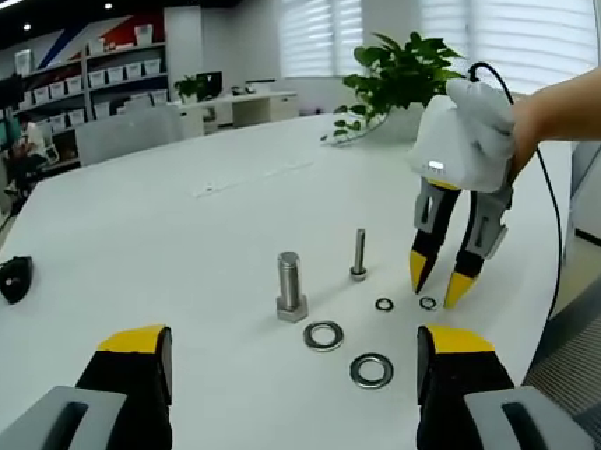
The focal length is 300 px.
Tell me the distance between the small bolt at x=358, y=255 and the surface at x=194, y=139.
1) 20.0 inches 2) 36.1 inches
2) 36.1 inches
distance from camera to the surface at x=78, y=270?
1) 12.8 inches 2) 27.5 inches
1) 12.8 inches
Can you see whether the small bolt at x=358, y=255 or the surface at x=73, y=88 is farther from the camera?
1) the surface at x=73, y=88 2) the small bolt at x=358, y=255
1) the surface at x=73, y=88
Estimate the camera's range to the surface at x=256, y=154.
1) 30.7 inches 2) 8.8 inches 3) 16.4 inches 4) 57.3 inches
1) 30.7 inches
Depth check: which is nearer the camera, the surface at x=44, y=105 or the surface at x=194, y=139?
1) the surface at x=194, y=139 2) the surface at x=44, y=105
1) the surface at x=194, y=139
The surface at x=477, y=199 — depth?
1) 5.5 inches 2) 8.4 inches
2) 8.4 inches
